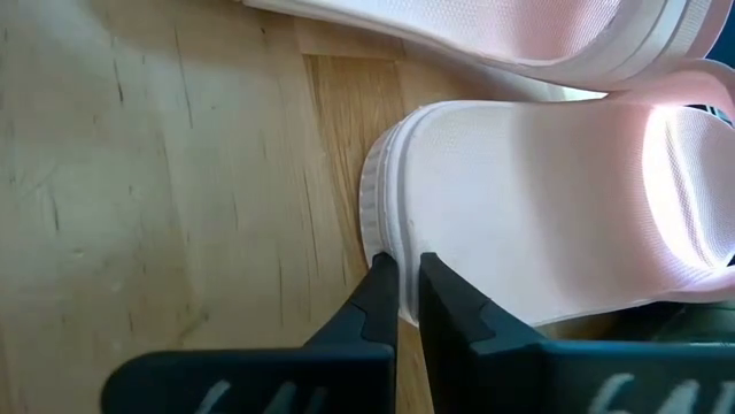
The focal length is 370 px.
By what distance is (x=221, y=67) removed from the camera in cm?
9.7

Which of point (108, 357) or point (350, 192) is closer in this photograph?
point (108, 357)

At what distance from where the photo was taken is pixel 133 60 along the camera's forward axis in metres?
0.087

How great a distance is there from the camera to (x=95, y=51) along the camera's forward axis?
83mm

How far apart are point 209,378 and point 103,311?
0.194 ft

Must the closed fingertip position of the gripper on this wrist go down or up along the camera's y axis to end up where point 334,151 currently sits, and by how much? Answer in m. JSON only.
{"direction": "up", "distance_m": 0.035}

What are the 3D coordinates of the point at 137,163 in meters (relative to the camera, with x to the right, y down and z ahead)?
(-0.054, -0.010, 0.084)

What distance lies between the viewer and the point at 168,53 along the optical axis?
91mm

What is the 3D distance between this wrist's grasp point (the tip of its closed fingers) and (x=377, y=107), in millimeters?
52

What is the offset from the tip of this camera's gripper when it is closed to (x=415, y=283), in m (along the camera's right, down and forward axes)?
(-0.001, -0.001, -0.021)

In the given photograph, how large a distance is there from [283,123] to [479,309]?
70mm

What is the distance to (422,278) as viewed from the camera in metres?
0.090

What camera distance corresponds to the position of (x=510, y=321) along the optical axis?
0.066 m

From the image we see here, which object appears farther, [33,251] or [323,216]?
[323,216]

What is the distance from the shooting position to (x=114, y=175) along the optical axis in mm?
82

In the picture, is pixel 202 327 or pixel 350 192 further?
pixel 350 192

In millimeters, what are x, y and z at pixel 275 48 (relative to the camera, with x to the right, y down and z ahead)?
(-28, -45, 104)

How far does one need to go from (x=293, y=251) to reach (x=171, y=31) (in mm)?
63

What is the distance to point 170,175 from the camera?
0.087 metres

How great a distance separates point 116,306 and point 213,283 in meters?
0.019

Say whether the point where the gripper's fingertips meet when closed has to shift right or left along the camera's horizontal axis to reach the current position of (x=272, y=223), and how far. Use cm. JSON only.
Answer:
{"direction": "left", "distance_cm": 3.7}

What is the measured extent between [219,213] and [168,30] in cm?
4.8

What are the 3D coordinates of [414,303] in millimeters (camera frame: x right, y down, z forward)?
(10, 23, 90)

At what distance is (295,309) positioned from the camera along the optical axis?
0.097 metres

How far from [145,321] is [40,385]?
0.019 metres
